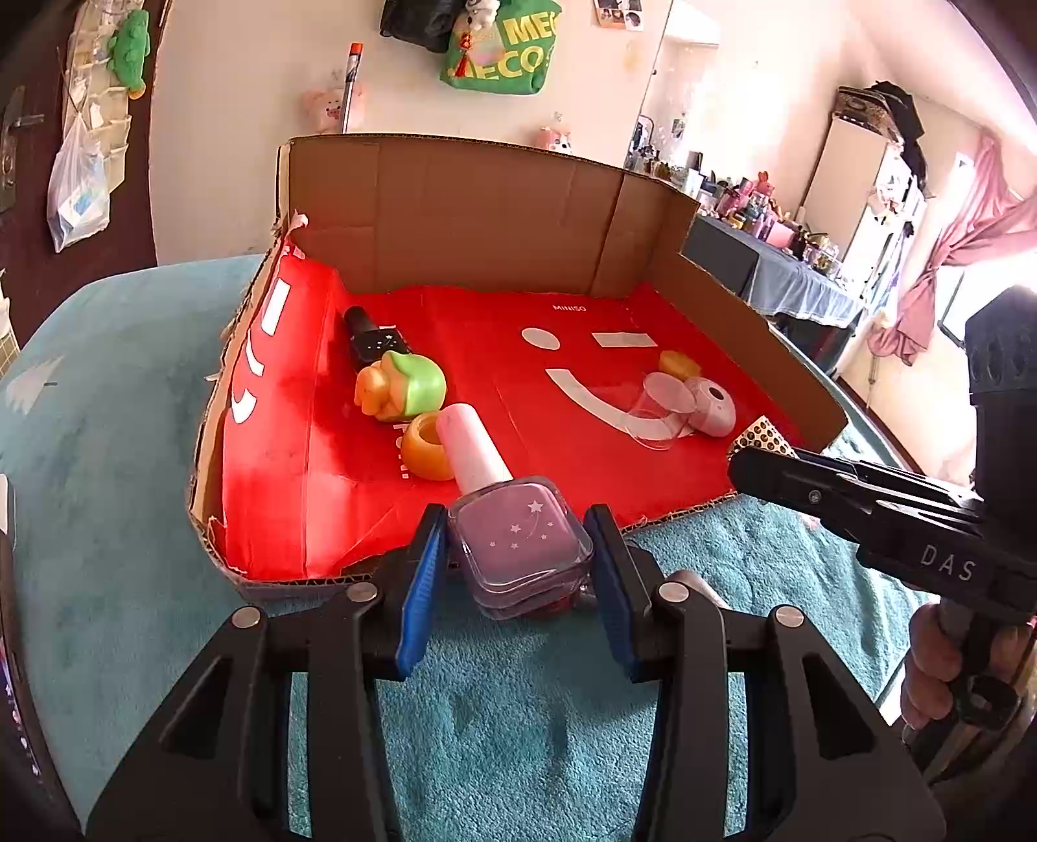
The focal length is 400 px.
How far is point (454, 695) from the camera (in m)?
0.121
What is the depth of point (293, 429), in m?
0.168
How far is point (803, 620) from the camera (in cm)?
5.9
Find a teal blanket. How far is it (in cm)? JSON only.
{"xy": [516, 732], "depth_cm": 11.3}
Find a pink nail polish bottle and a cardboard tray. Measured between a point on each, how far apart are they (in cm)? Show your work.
Pink nail polish bottle: at (524, 548), depth ≈ 9.9 cm
Cardboard tray: at (397, 208), depth ≈ 27.3 cm
Offset in the image plane ≈ 21.5 cm
Depth offset = 27.3 - 9.9 = 17.4 cm
Total distance = sqrt(offset in the image plane^2 + depth offset^2) = sqrt(21.5^2 + 17.4^2) = 27.7 cm
